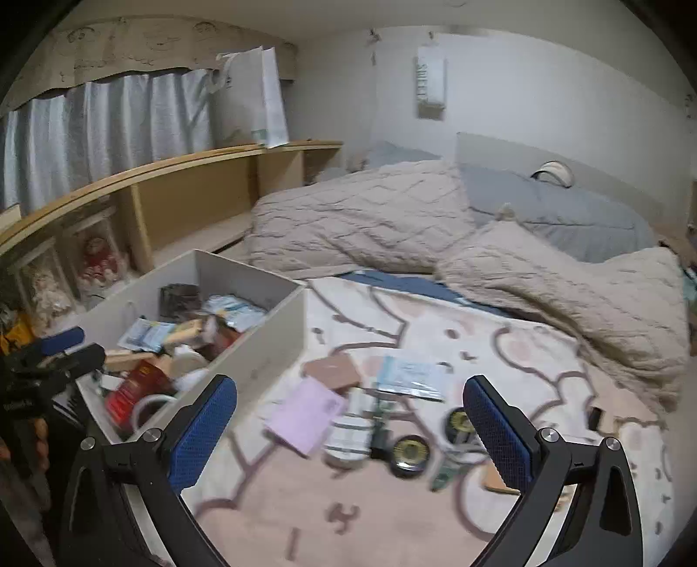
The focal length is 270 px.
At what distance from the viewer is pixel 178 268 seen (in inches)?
16.15

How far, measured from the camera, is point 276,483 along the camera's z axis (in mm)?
229

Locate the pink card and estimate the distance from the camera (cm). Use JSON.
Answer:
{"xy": [305, 412], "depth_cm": 30.0}

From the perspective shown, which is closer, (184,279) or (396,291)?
(184,279)

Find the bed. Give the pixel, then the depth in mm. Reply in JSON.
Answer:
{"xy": [279, 506], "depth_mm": 206}

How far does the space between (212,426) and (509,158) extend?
1254 mm

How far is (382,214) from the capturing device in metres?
0.68

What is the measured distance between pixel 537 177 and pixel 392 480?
1021 mm

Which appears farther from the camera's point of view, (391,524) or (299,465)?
(299,465)

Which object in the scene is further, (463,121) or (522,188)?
(463,121)

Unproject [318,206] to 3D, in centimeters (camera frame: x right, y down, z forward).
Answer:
(-8.4, -24.6, 67.1)

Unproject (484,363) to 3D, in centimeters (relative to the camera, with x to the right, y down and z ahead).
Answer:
(21.0, 9.8, 37.9)

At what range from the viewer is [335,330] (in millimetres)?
461

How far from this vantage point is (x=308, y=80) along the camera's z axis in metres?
1.05

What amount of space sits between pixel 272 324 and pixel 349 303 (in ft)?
0.76

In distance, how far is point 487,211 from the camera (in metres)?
0.74

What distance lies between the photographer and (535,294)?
432 millimetres

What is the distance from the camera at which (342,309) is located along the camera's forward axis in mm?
508

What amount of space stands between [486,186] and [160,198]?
3.529 feet
